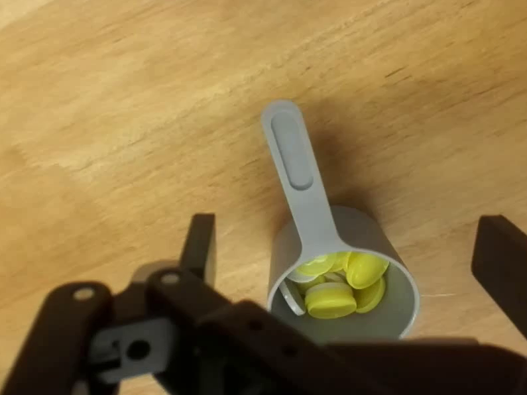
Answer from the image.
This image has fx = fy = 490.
Any idea how wide the long handle is (inches)? 0.7
In this picture, how far from the camera is the long handle (inches)? 8.8
